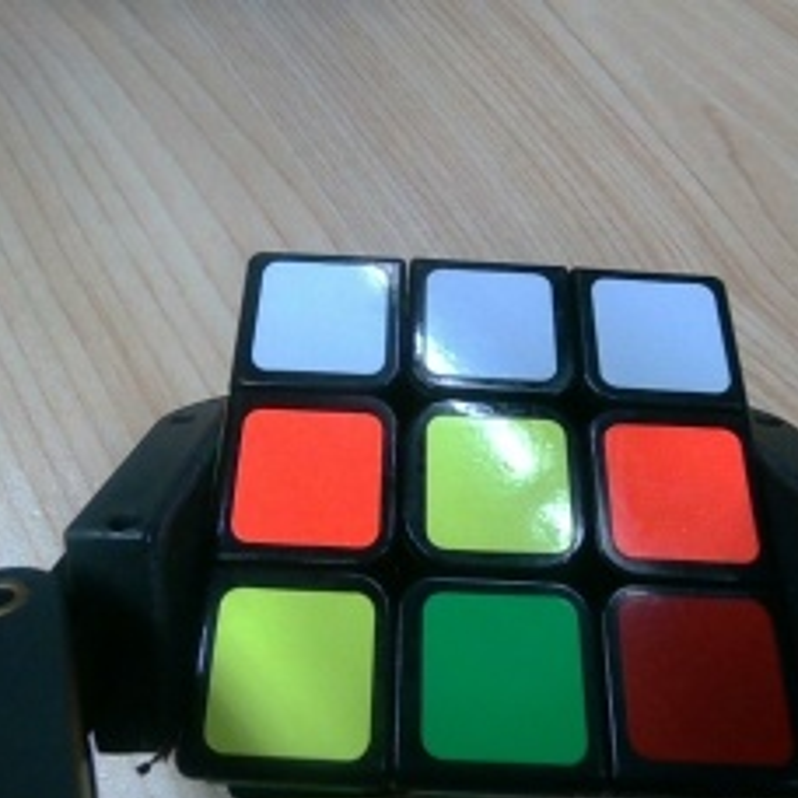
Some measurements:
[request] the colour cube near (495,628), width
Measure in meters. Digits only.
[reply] 0.049
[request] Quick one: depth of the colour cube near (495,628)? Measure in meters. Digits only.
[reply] 0.063
